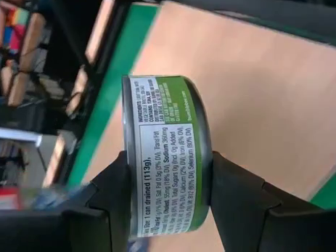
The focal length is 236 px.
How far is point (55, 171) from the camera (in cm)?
78.5
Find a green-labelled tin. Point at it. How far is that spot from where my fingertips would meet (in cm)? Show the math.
Where the fingertips would meet: pixel (168, 164), depth ≈ 11.0 cm
Green-labelled tin: pixel (165, 150), depth ≈ 9.1 cm
Forward = object depth − fingertip depth = 9.1 − 11.0 = -1.9 cm
Right of the fingertips ≈ -0.3 cm
Down from the fingertips ≈ -0.9 cm
Distance = √(forward² + right² + down²) = √((-1.9)² + (-0.3)² + (-0.9)²) = 2.1 cm
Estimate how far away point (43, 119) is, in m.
0.59
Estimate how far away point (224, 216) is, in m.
0.08
